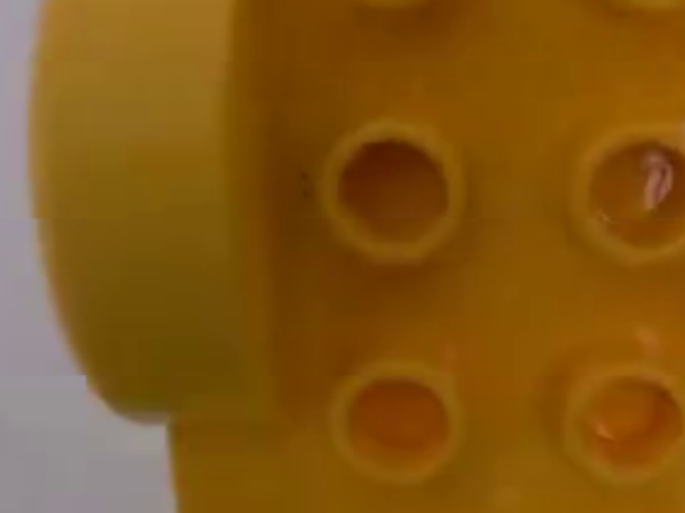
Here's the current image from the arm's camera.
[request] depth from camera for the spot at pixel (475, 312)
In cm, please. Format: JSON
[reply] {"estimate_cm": 6.9}
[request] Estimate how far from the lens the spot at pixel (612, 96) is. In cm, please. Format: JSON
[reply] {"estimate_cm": 6.3}
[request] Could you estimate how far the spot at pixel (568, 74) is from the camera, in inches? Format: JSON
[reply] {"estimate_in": 2.5}
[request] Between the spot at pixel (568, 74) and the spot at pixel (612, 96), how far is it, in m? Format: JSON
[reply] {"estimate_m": 0.003}
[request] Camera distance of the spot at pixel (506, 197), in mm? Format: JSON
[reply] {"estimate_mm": 67}
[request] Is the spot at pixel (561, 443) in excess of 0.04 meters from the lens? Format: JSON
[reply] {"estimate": true}
